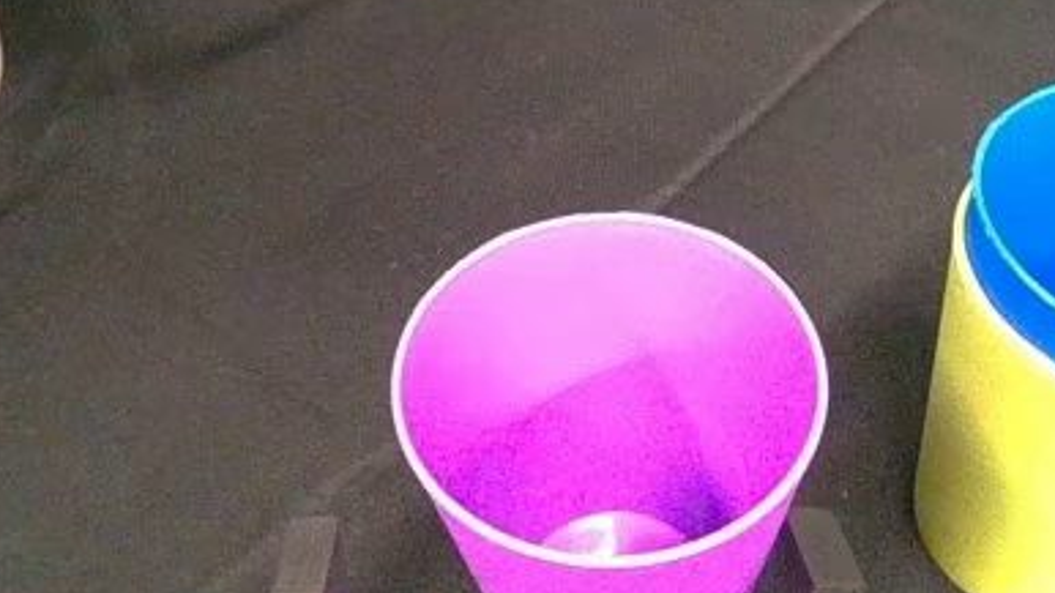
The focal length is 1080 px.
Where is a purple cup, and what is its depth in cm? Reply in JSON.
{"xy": [610, 375], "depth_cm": 20.0}
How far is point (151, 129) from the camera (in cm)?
33.5
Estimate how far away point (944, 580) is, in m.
0.216
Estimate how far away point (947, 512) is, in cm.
20.3
